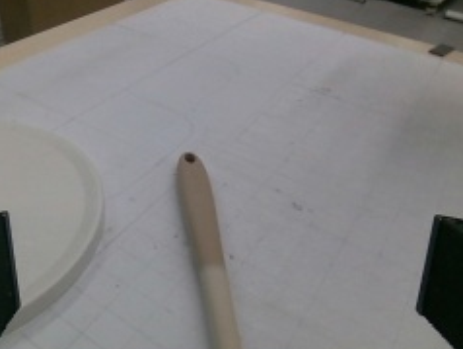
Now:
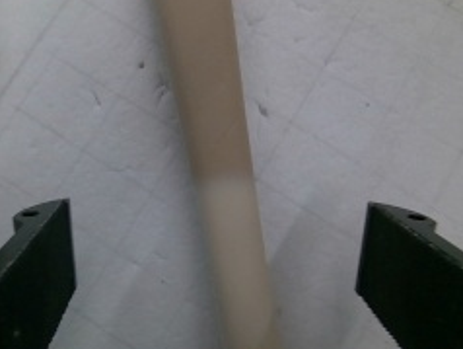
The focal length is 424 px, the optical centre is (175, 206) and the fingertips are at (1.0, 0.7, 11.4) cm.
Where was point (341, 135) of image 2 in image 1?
[267, 267]
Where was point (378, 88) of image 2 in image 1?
[283, 252]
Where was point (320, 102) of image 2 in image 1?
[257, 255]
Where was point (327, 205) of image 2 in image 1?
[263, 294]
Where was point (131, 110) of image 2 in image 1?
[170, 252]
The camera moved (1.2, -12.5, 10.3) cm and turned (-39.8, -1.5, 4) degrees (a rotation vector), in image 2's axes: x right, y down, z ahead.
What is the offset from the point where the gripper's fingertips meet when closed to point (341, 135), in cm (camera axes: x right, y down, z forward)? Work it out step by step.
Same point in image 1: (267, 267)
Lens distortion: small
With the camera's turn undone = (267, 267) rotated by (39.8, 1.5, -4) degrees = (289, -65)
Shift in y = -65 - 135 = -200 px
Pixels from centre = -65 - 206 = -271 px
Depth = (focal length * move down - pixels from centre * move ahead) / shift = (424 * (-12.5) - (-271) * 10.3) / (-200) = (-5300 - (-2791.3)) / (-200) = -2508.7 / (-200) = 12.5 cm
Right of the camera = (x - centre x) * depth / focal length = (341 - 175) * 12.5 / 424 = 4.9 cm
Down from the camera = (y - centre y) * depth / focal length = (135 - 206) * 12.5 / 424 = -2.1 cm
From the fingertips = (right, down, depth) - fingertips = (4.9, -2.1, 12.5) - (1.0, 0.7, 11.4) = (3.9, -2.8, 1.1) cm
Would the fingertips close on that exact spot? no
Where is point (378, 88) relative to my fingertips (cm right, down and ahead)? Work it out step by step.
Same point in image 1: (283, 252)
Lens distortion: small
With the camera's turn undone = (283, 252) rotated by (39.8, 1.5, -4) degrees = (310, -88)
Shift in y = -88 - 88 = -176 px
Pixels from centre = -88 - 206 = -294 px
Depth = (focal length * move down - pixels from centre * move ahead) / shift = (424 * (-12.5) - (-294) * 10.3) / (-176) = (-5300 - (-3028.2)) / (-176) = -2271.8 / (-176) = 12.9 cm
Right of the camera = (x - centre x) * depth / focal length = (378 - 175) * 12.9 / 424 = 6.2 cm
Down from the camera = (y - centre y) * depth / focal length = (88 - 206) * 12.9 / 424 = -3.6 cm
From the fingertips = (right, down, depth) - fingertips = (6.2, -3.6, 12.9) - (1.0, 0.7, 11.4) = (5.2, -4.3, 1.5) cm
Would the fingertips close on that exact spot? no
